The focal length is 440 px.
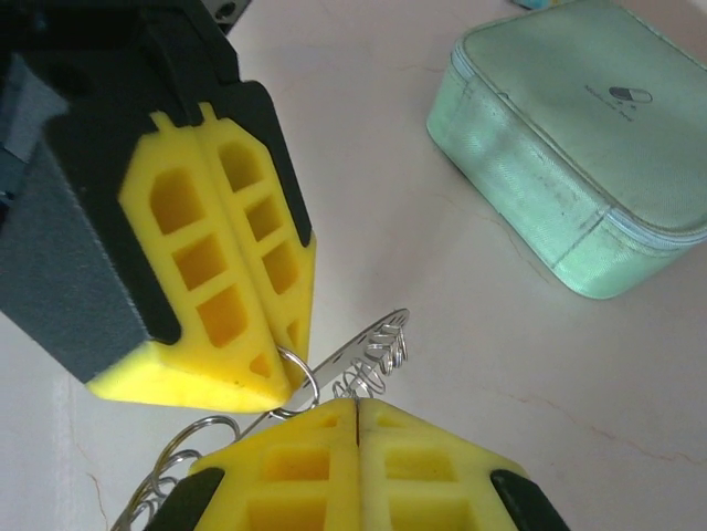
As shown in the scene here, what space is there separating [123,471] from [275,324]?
230 mm

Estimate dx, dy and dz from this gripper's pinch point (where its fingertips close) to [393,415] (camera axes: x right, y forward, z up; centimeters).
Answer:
(0.7, -1.1, 0.5)

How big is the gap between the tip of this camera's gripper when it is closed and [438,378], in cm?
23.2

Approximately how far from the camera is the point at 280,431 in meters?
0.075

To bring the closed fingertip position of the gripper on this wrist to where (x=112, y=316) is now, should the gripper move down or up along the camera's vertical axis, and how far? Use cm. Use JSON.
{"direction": "up", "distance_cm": 2.5}

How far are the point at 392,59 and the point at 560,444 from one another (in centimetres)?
42.2

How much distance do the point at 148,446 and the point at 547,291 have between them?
0.319 meters

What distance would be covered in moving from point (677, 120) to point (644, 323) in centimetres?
17.3

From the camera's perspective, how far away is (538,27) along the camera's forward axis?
39.9 centimetres

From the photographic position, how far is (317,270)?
344 millimetres

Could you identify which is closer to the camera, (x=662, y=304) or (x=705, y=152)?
(x=705, y=152)

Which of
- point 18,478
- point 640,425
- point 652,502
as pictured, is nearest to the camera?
point 18,478

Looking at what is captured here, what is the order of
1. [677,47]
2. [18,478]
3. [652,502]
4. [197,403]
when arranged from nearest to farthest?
[197,403], [18,478], [652,502], [677,47]

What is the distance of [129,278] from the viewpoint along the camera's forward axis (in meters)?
0.068

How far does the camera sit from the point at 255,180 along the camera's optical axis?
9.7 cm

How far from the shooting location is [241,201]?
0.090 meters

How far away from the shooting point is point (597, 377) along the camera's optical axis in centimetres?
32.9

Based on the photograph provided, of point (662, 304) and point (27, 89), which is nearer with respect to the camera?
point (27, 89)

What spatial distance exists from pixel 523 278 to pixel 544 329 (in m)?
0.046

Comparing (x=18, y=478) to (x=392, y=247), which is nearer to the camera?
(x=18, y=478)

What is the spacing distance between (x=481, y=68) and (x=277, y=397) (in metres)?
0.349

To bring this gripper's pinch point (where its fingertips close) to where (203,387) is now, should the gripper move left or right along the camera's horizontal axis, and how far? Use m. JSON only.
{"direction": "left", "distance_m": 0.029}

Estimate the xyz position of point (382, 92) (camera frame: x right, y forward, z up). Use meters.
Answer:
(0.034, 0.464, 0.185)

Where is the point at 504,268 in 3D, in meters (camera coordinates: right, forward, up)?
(0.130, 0.369, -0.002)

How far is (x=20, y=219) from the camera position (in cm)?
7.2

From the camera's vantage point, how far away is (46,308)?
82 mm

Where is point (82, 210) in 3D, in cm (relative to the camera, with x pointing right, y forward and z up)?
(-3.9, 6.3, 0.8)
